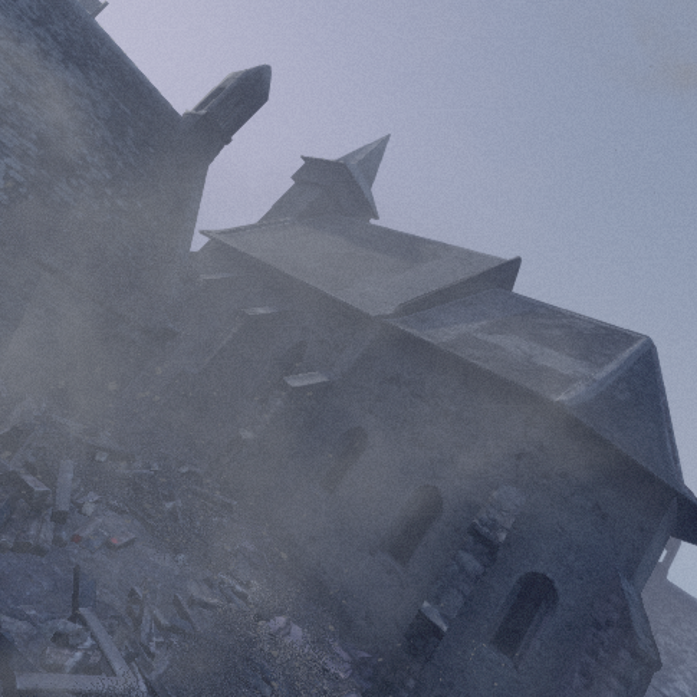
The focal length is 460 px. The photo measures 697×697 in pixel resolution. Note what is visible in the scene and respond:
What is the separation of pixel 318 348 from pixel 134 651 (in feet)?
33.1

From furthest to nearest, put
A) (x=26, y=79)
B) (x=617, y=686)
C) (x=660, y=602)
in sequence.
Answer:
(x=660, y=602) → (x=26, y=79) → (x=617, y=686)

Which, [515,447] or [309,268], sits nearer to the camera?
[515,447]

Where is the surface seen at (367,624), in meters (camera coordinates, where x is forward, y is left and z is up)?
(10.66, -0.48, -6.09)

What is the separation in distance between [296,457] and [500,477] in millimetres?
6155

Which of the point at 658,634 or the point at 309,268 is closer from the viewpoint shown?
the point at 309,268

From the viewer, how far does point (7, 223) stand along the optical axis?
32.4 ft

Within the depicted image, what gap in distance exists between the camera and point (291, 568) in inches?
487

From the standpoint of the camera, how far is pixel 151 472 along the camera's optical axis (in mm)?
11010

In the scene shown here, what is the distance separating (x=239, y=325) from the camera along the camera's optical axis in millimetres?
16731

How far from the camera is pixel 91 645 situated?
606cm

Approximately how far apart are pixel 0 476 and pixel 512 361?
35.8 feet

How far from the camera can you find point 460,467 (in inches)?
444

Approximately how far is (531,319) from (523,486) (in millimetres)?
6562

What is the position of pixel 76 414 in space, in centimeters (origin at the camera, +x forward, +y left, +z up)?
(1214, 663, -158)

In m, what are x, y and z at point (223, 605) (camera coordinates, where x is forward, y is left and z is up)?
(8.72, 2.16, -4.53)

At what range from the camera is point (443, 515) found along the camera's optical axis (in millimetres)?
10928

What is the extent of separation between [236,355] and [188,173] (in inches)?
261

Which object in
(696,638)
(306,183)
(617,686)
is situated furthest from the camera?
(696,638)

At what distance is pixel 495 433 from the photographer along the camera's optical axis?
11232mm

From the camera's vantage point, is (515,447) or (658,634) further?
(658,634)

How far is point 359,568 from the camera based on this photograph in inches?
448

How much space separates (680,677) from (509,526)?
2884 cm
